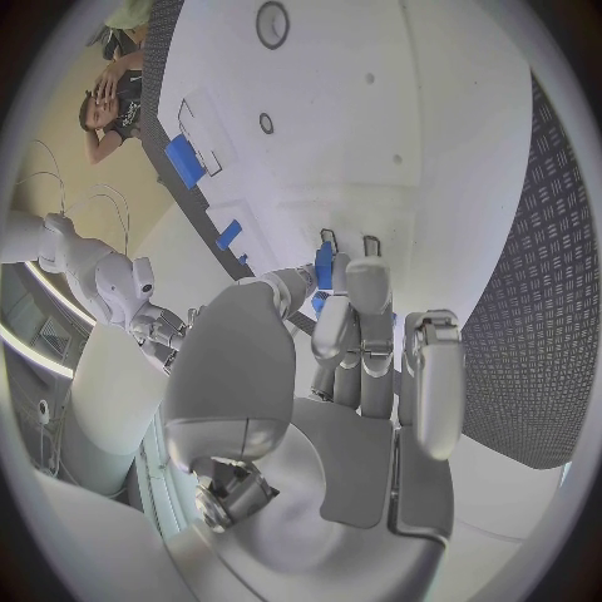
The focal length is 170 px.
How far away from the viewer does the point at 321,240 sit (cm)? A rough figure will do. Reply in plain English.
In camera coordinates, the point at 321,240 has a depth of 14 cm.

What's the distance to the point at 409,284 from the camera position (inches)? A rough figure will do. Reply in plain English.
The point at 409,284 lies at roughly 4 in from the camera.

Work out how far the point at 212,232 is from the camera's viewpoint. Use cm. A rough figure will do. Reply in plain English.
Measured from the camera, the point at 212,232 is 41 cm away.

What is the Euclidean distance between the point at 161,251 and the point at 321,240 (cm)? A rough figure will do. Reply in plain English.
The 3D distance between the point at 161,251 and the point at 321,240 comes to 149 cm.

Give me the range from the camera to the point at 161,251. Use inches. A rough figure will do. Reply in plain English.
Looking through the camera, the point at 161,251 is about 41 in away.

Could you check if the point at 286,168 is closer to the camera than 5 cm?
No.

